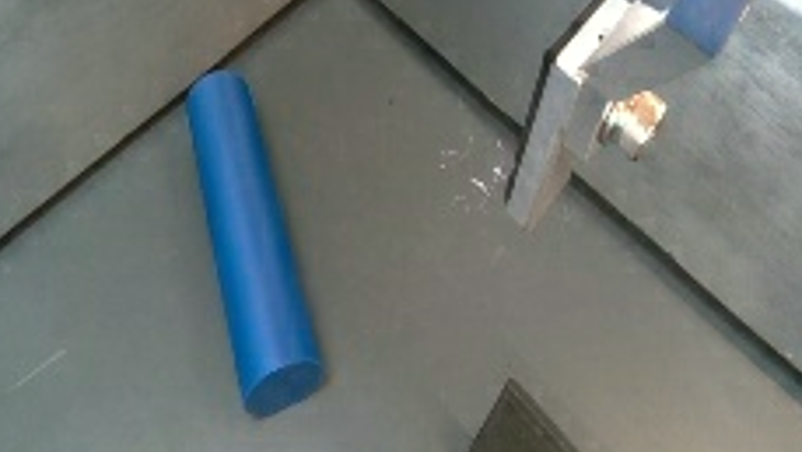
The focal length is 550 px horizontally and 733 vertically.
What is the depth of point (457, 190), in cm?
34.1
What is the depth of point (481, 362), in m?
0.292
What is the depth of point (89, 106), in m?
0.339
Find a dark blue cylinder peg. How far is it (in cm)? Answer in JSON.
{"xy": [250, 243], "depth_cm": 27.9}
